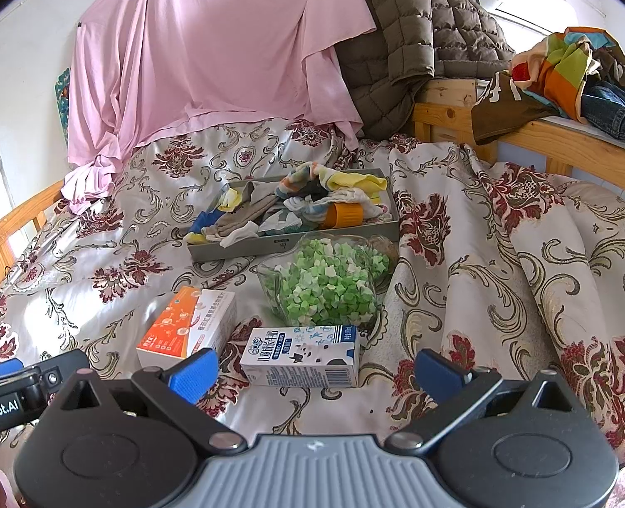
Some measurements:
Seen from the camera, the floral bedspread near column 479, row 258 lies at a depth of twelve inches.
A string stretched from the orange roll near column 346, row 214 to the grey tray near column 238, row 248 would measure seven inches.
From the viewpoint of this photo, the orange roll near column 346, row 214 is seventeen inches away.
The distance between the lens and the orange-and-white box near column 188, row 327 is twelve inches.
Of the two, the grey tray near column 238, row 248 and pixel column 480, row 203, the one nearest the camera is pixel column 480, row 203.
The photo places pixel column 475, row 280 at a depth of eleven inches.
From the look of it, the milk carton near column 302, row 356 is eleven inches from the camera.
